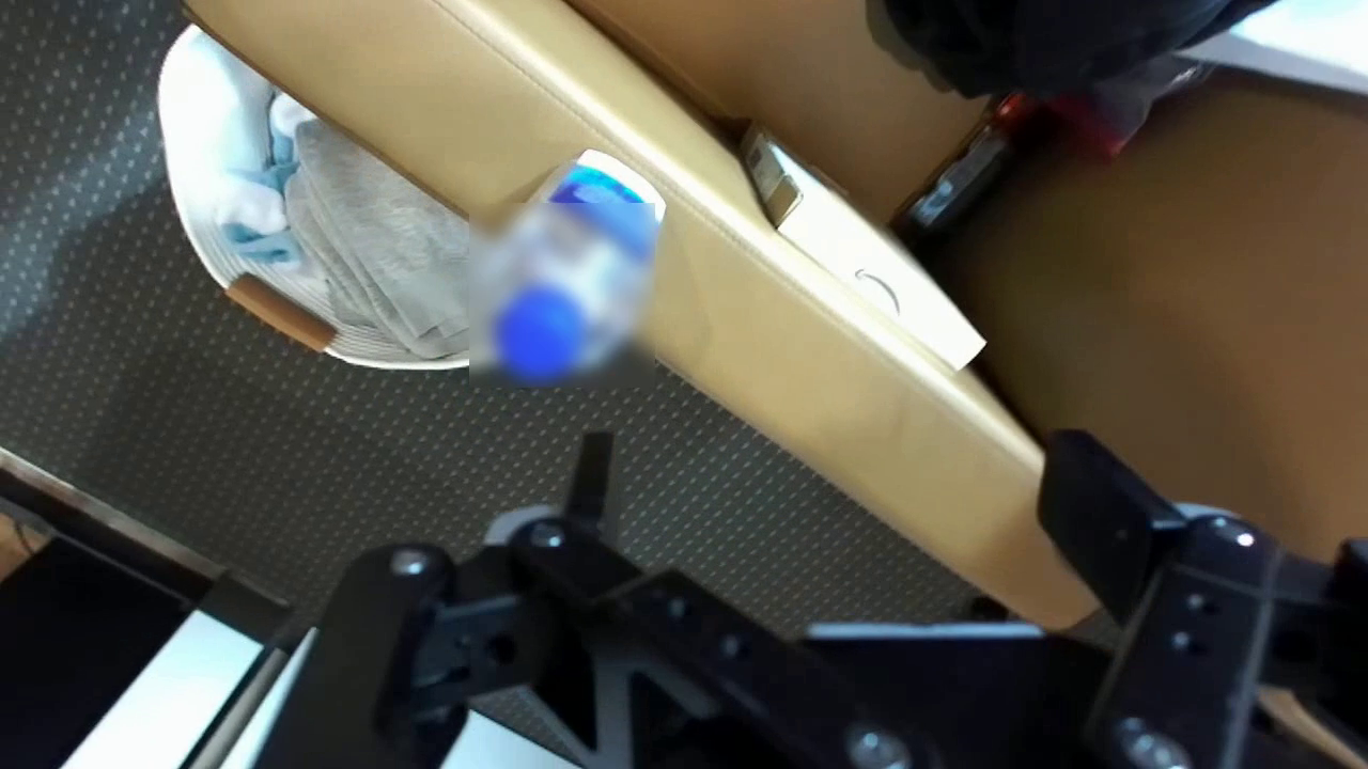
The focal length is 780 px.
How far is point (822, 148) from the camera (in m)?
0.631
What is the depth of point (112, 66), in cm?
94.9
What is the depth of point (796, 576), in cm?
118.7
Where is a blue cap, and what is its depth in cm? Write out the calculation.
Location: (539, 327)
Endpoints: (540, 286), (540, 383)
Size in the image = 383 - 286 = 97 px
Actual size ≈ 3.5 cm
Depth = focal length · actual size / size in the image = 780 · 3.5 / 97 = 28.1 cm
